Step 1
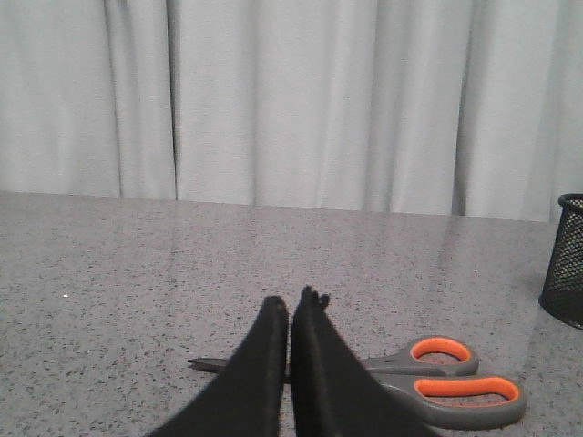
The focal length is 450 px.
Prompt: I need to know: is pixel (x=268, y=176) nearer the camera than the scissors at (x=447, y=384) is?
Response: no

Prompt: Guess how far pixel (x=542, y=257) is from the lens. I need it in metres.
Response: about 0.527 m

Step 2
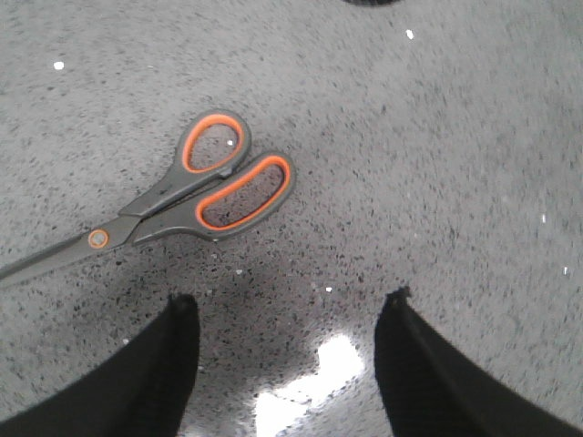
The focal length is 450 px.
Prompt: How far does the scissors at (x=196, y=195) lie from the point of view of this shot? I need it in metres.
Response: about 0.278 m

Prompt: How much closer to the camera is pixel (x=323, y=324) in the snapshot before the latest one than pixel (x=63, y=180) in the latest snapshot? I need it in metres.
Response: 0.175 m

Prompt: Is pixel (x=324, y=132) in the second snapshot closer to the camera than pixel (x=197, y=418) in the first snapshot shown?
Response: no

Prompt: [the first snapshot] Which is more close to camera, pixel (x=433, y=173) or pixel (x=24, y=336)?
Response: pixel (x=24, y=336)

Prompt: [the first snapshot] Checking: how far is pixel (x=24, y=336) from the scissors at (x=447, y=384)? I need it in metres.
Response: about 0.274 m

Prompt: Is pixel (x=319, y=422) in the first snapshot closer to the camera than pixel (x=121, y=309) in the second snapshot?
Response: yes

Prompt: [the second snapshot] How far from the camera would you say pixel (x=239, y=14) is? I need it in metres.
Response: about 0.317 m

